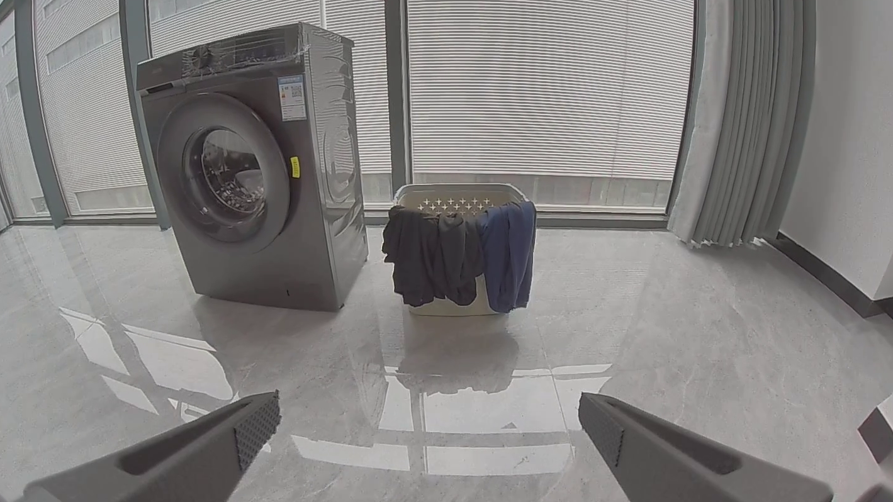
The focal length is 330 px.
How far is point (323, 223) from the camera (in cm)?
86.9
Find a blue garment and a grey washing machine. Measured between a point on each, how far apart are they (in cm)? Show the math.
Blue garment: pixel (505, 227), depth ≈ 81.6 cm
Grey washing machine: pixel (250, 116), depth ≈ 72.2 cm
Gap across the image ≈ 68.8 cm
Depth gap = 81.6 − 72.2 = 9.4 cm
Distance = √(gap across the image² + depth gap²) = √(68.8² + 9.4²) = 69.4 cm
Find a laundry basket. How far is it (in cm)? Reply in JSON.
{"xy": [472, 200], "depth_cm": 107.4}
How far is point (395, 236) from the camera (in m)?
0.85
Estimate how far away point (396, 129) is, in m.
1.37
